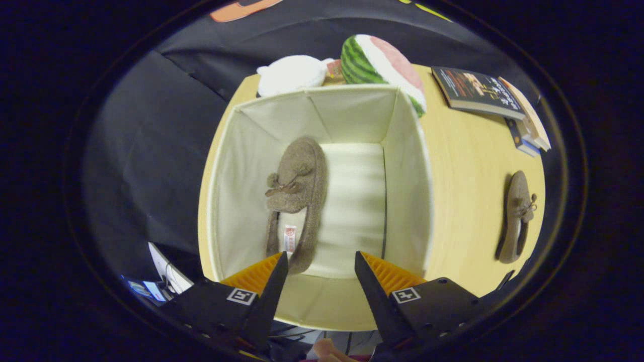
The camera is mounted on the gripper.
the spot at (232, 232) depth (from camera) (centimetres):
16.4
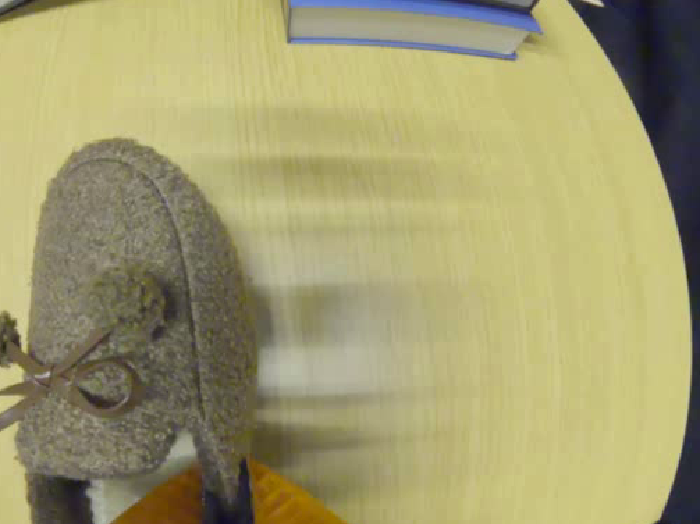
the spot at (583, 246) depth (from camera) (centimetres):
24.1
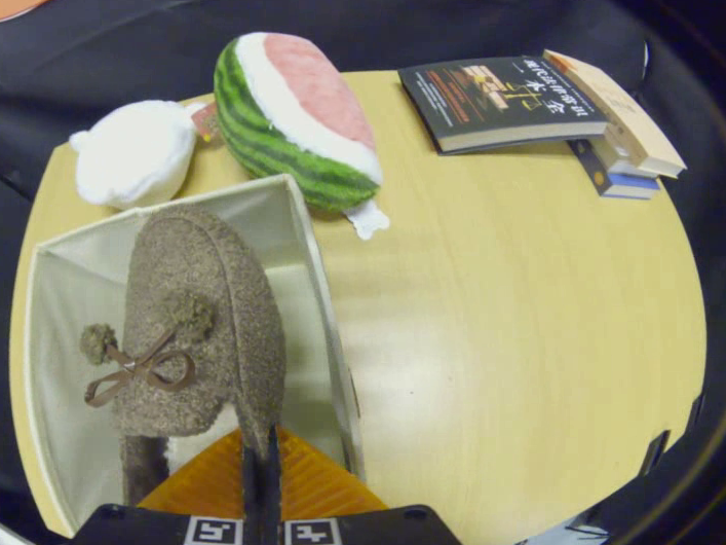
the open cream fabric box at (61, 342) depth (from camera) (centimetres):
15.4
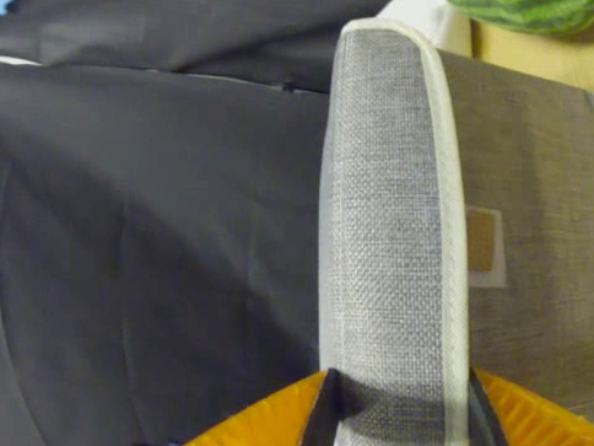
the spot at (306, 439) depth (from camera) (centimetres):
9.8
